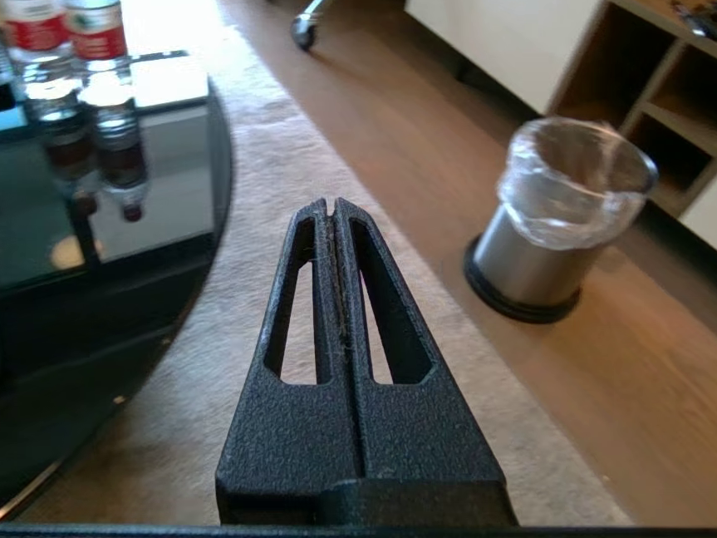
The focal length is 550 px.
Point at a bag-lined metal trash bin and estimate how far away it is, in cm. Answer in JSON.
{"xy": [554, 221], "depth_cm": 81.7}
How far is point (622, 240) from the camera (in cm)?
117.1
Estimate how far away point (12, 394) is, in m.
0.349
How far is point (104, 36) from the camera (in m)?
0.559
